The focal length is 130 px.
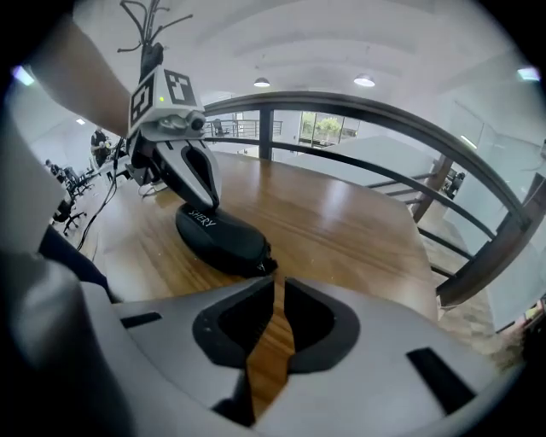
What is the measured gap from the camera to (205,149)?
0.576 ft

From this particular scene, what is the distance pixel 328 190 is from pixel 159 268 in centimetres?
39.5

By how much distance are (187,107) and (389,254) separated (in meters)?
0.392

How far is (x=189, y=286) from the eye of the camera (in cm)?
13.1

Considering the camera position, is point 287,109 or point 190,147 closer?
point 190,147

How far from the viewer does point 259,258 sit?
0.135 m

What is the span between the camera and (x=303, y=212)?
25.4 centimetres

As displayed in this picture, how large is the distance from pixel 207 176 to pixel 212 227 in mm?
80

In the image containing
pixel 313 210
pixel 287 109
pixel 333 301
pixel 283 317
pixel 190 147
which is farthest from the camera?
pixel 287 109

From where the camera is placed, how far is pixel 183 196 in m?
0.142

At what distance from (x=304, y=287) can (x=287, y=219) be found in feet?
0.516

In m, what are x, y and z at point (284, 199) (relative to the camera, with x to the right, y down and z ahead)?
(0.023, -0.036, 0.290)

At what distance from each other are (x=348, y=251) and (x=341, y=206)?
0.128 metres

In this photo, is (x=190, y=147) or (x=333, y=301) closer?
(x=333, y=301)

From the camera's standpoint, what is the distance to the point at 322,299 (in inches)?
2.71

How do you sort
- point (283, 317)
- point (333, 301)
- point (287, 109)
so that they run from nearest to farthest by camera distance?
1. point (333, 301)
2. point (283, 317)
3. point (287, 109)

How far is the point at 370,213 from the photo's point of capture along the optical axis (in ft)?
0.861

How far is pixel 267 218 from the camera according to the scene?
0.778 feet

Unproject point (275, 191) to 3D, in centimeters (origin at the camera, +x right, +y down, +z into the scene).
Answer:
(0.4, -5.8, 31.5)

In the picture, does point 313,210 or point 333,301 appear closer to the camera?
point 333,301

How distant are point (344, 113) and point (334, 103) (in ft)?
0.162

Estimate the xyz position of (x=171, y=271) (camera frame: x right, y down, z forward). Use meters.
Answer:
(-0.141, 0.078, 0.142)

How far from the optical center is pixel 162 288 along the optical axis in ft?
0.404
